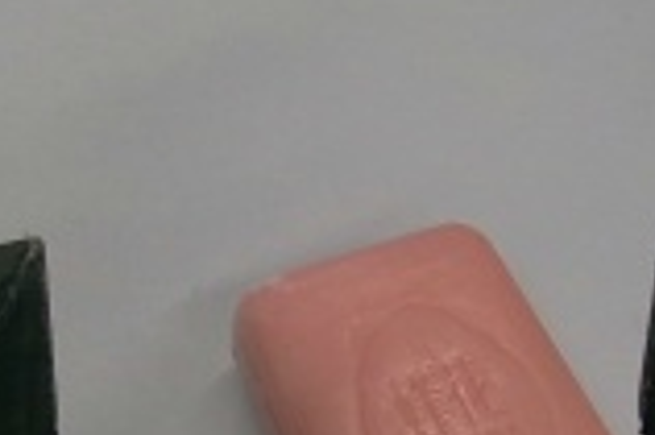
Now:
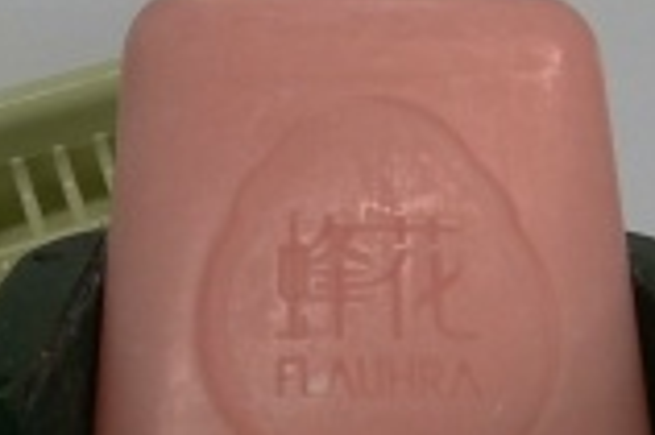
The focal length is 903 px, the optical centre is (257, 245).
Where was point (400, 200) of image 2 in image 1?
moved
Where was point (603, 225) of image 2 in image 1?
moved
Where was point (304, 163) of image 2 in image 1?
moved
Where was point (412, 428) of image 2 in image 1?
moved
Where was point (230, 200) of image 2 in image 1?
moved
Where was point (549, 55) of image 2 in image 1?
moved
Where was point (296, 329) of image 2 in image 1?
moved
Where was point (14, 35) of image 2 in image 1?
out of view
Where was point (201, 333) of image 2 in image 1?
moved
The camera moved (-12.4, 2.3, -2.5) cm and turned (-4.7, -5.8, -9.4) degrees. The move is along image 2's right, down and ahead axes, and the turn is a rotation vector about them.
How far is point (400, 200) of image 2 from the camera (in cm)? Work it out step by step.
Match in image 1: it moved, so can't triangulate
Depth ≈ 8.0 cm
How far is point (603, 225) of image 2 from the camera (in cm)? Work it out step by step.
Match in image 1: it moved, so can't triangulate
Depth ≈ 8.3 cm
